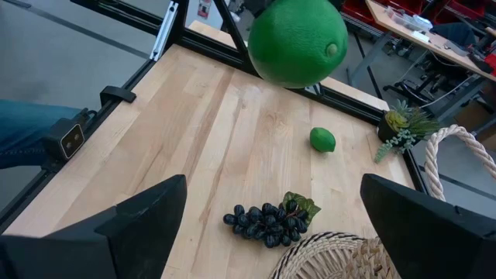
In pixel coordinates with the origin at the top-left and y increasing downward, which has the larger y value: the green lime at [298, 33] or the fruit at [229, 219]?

the fruit

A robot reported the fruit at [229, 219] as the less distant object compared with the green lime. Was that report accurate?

no

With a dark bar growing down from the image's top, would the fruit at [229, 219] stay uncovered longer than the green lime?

yes

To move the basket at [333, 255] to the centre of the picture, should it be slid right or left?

left

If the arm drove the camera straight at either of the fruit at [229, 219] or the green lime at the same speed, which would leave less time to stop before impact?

the green lime

